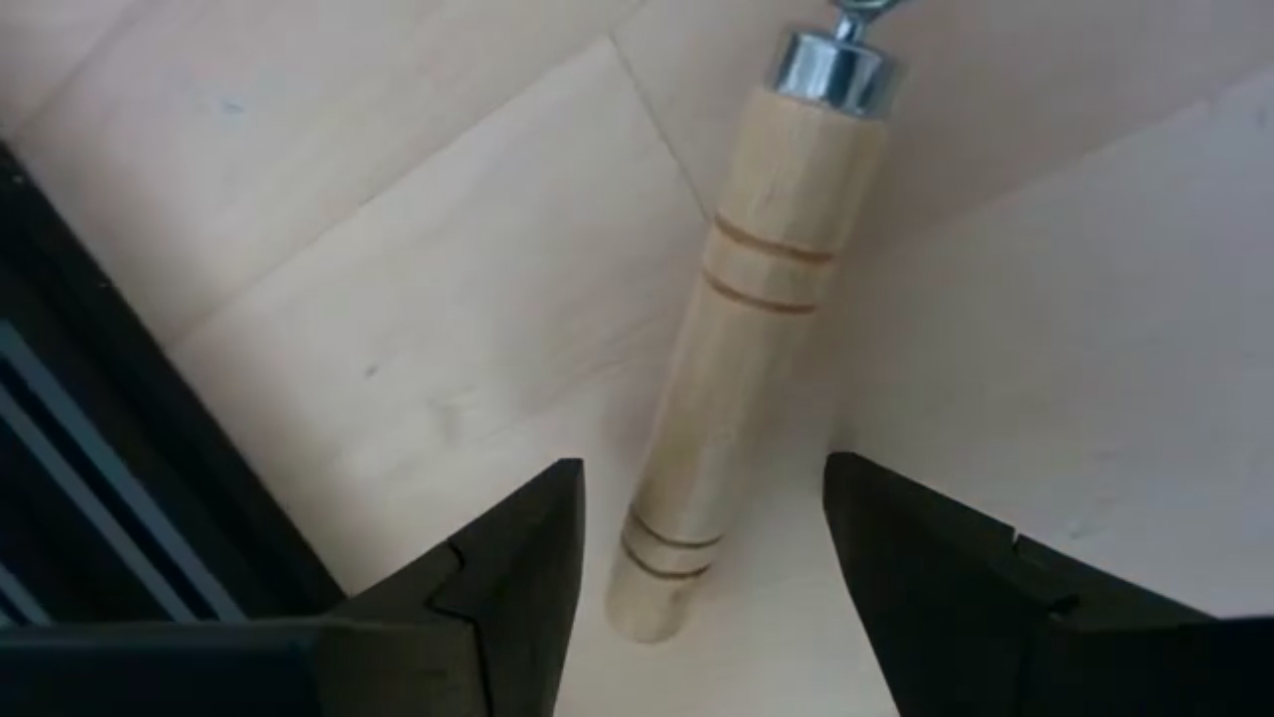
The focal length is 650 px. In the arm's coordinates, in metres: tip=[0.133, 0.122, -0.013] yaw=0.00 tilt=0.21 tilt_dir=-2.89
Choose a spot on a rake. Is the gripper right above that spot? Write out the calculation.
Rake: at (741, 359)
Going straight down, the gripper lands at: (701, 477)
Gap right in the picture: about 0.006 m
Gap up in the picture: about 0.028 m
Picture right, in the arm's axes = (cos(yaw), sin(yaw)) = (cos(0.00), sin(0.00)) = (1.000, 0.000)
Picture up, in the arm's axes = (-sin(yaw), cos(yaw)) = (0.000, 1.000)
Move = gap right * picture right + gap up * picture up = 0.006 * (1.000, 0.000) + 0.028 * (0.000, 1.000) = (0.006, 0.028) m
New position = tip + move = (0.133, 0.122) + (0.006, 0.028) = (0.139, 0.150) m
Distance to move = sqrt(0.006^2 + 0.028^2) = 0.029 m
Lined up (within 0.02 m)? 0.029 >= 0.02, so no
